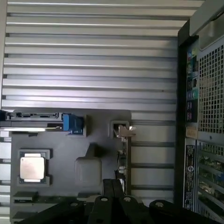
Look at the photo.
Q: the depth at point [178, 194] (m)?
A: 0.325 m.
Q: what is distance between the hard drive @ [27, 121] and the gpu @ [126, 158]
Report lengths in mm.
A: 144 mm.
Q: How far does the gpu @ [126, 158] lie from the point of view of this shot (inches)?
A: 10.3 in.
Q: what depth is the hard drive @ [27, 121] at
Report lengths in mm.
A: 179 mm.
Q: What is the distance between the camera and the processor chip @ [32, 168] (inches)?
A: 11.9 in.
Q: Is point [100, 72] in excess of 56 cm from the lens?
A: Nope.
